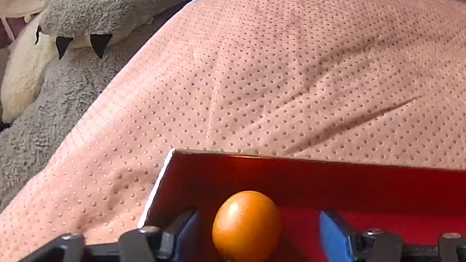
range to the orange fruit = 13.4 cm
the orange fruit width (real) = 3.0 cm
